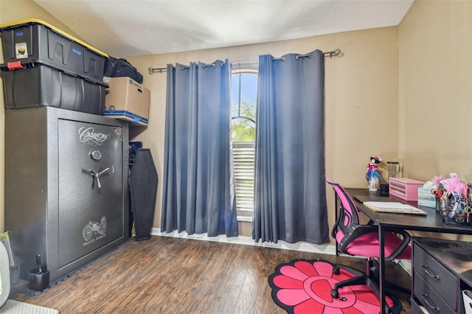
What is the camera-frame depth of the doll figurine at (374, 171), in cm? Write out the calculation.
Opposite edges: (374, 156), (372, 191)
True size across the line of sight ≈ 36.4 cm
Size in pixels = sqrt((374 - 372)^2 + (191 - 156)^2) = 35 px
Focal length ≈ 200 px
Depth = focal length * true size / size in pixels = 200 * 36.4 / 35 = 208.0 cm
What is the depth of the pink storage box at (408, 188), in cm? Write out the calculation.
Opposite edges: (389, 178), (422, 186)
True size across the line of sight ≈ 28.4 cm
Size in pixels = sqrt((422 - 389)^2 + (186 - 178)^2) = 34 px
Depth = focal length * true size / size in pixels = 200 * 28.4 / 34 = 167.1 cm
